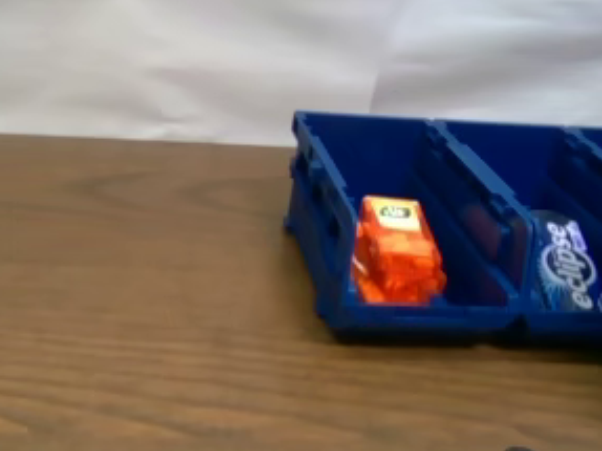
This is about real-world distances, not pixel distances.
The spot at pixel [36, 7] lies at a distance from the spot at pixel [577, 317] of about forty-six centimetres.
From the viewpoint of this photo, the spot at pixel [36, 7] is fifty-four centimetres away.
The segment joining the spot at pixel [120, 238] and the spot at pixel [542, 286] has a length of twenty-seven centimetres.
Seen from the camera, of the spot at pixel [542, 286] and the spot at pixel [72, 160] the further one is the spot at pixel [72, 160].
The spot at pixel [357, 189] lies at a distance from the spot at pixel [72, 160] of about twenty-four centimetres.
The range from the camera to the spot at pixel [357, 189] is fifty-three centimetres.
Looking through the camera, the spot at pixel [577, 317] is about forty-two centimetres away.
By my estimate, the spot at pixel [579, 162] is fifty-two centimetres from the camera.
